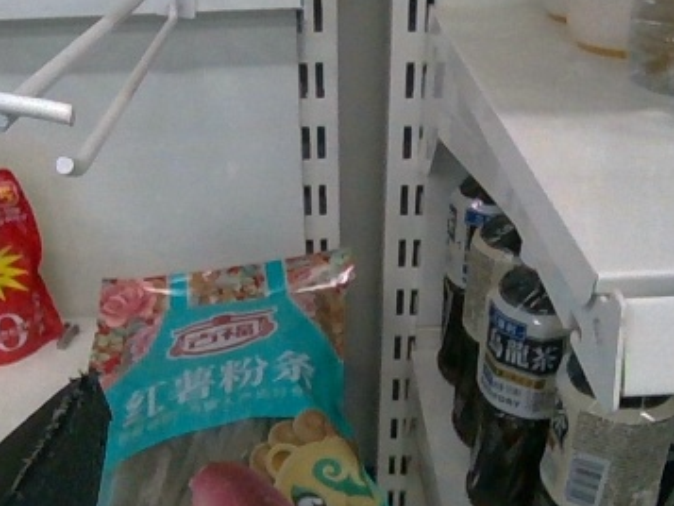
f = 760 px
- As viewed from the wrist camera, by how much is the bottle at x=603, y=459 above or below the gripper's line, in inches? A rough figure will do. Spell it out.
- Down by eight inches
- Forward distance along the tool axis, fingertips to the bottle at x=603, y=459, in inches? A rough figure will do. Spell it out.
- Seven inches
- How far apart sideways are the gripper tips and the bottle at x=603, y=459, and in what direction, in inches? A rough figure will do. Spell it out.
- Right by four inches
